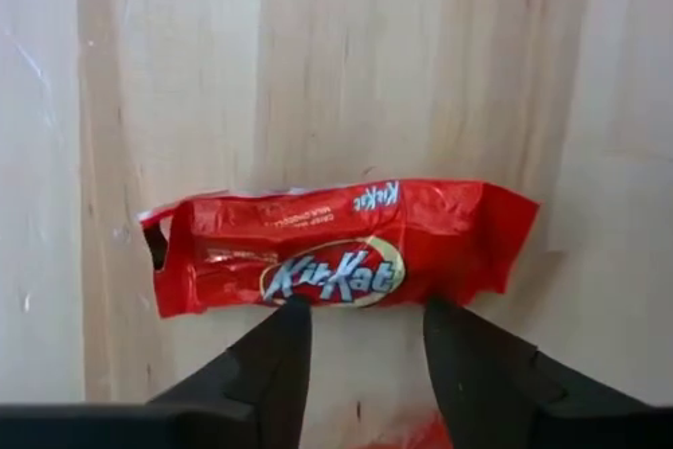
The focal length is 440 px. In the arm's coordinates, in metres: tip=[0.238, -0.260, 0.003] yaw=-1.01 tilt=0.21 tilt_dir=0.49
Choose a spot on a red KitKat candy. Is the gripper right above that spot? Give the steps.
Red KitKat candy: pixel (339, 248)
Going straight down, the gripper lands at: (366, 305)
Offset right in the image ≈ -0.008 m
Offset up in the image ≈ 0.018 m
Image right, in the arm's axes = (cos(yaw), sin(yaw)) = (cos(-1.01), sin(-1.01)) = (0.532, -0.847)
Image up, in the arm's axes = (-sin(yaw), cos(yaw)) = (0.847, 0.532)
Move = offset right · image right + offset up · image up = -0.008 · (0.532, -0.847) + 0.018 · (0.847, 0.532) = (0.011, 0.016) m
Target = tip + move = (0.238, -0.260) + (0.011, 0.016) = (0.249, -0.244) m
Distance to move = √(0.011² + 0.016²) = 0.019 m
Lined up (within 0.02 m)? 0.019 < 0.02, so yes
